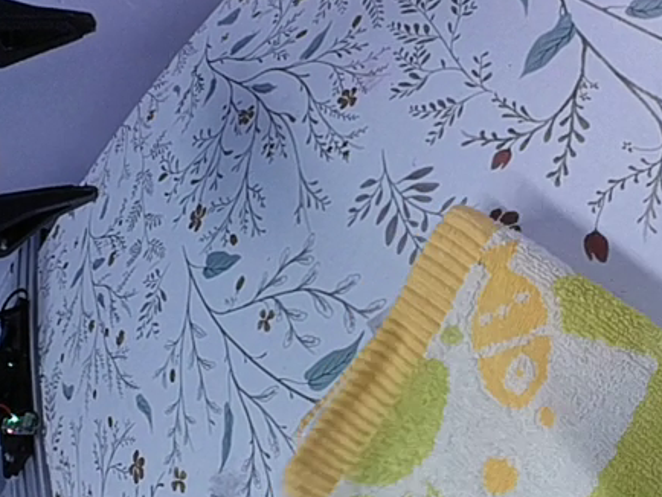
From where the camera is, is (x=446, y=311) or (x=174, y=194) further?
(x=174, y=194)

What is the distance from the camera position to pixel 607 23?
0.191m

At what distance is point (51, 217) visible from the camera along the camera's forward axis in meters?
0.240

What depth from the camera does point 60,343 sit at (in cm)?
41.8

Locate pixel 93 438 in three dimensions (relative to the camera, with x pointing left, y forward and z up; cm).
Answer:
(17.1, 32.8, -13.3)

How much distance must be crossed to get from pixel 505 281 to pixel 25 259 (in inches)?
24.23

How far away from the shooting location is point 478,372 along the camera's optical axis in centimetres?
15.4

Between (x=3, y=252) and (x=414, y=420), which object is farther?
(x=3, y=252)

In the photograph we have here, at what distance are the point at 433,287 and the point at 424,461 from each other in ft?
0.191

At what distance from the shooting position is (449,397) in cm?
16.0

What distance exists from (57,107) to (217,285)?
377 mm

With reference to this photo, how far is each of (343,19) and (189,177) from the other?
152 mm

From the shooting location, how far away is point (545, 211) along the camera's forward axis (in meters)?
0.182

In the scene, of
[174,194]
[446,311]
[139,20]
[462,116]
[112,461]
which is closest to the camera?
[446,311]

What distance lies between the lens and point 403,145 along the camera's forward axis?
240 millimetres

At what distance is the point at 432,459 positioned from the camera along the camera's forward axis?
0.522ft

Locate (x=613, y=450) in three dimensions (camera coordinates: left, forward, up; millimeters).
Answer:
(-79, 123, -56)

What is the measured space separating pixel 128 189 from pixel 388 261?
0.949 feet

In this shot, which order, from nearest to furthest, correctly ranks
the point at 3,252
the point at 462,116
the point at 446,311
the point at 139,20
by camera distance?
1. the point at 446,311
2. the point at 462,116
3. the point at 3,252
4. the point at 139,20

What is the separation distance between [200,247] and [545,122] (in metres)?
0.213

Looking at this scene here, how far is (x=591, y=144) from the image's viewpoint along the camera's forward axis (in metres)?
0.179

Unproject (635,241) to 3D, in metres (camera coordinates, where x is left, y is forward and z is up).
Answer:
(-0.103, 0.156, 0.004)

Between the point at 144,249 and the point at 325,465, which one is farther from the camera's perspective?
the point at 144,249
